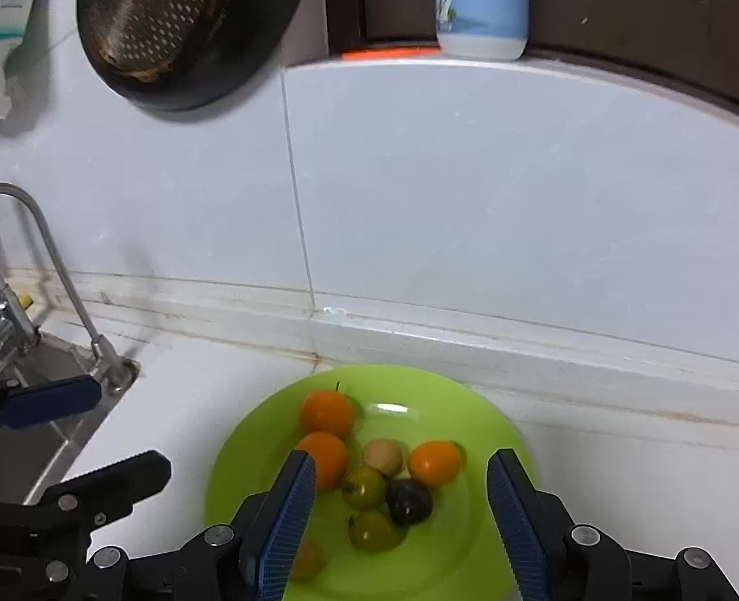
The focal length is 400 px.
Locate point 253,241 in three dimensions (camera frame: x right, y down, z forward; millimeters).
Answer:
(-99, -51, 331)

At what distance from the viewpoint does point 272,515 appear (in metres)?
0.082

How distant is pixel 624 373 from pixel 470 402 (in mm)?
129

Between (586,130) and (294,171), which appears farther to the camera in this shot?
(294,171)

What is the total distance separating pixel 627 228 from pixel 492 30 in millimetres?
152

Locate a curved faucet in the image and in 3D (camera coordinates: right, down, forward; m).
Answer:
[62, 271], at (-0.287, -0.037, 0.296)

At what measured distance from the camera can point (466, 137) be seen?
0.230 meters

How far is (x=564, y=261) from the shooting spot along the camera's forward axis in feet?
0.829

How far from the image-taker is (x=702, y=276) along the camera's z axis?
214 mm

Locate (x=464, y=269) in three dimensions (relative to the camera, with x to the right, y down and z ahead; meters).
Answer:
(0.068, -0.023, 0.284)

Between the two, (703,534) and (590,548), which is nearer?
(590,548)

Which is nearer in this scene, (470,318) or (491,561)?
(491,561)

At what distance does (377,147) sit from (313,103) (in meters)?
0.054

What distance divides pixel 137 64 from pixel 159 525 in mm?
331

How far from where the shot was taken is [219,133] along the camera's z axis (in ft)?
0.917

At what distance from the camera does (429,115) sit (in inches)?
9.03

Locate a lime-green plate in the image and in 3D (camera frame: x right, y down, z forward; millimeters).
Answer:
[461, 592], at (49, 160, 175)

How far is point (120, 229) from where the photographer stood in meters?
0.378

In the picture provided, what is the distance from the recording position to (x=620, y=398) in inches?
10.97
